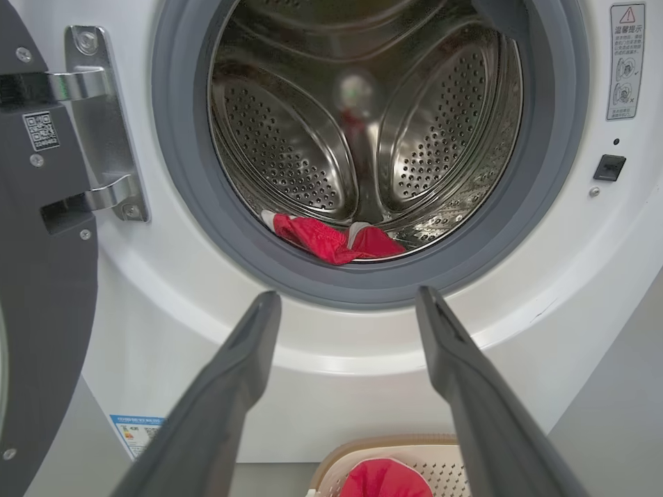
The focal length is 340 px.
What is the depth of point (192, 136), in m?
0.237
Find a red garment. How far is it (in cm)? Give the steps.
Position in the image: (381, 477)
Opposite edges: (346, 477), (423, 477)
Size in pixels = 423 - 346 = 77 px
Physical size ~ 8.1 cm
Distance = focal length * physical size / size in pixels = 340 * 8.1 / 77 = 35.8 cm
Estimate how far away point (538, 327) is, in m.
0.336
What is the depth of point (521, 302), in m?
0.335
